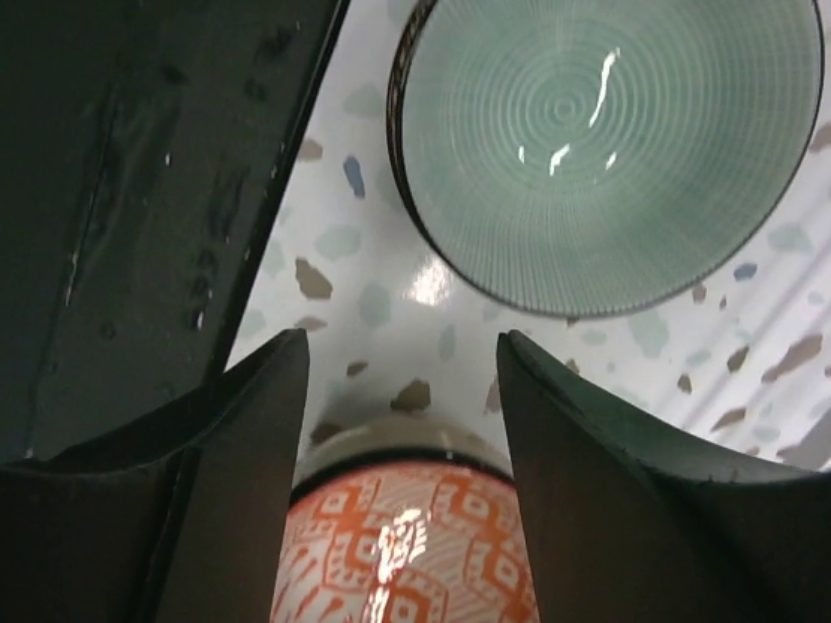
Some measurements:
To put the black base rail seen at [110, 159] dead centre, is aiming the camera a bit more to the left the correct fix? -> yes
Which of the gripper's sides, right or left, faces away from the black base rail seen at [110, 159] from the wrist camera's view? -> right
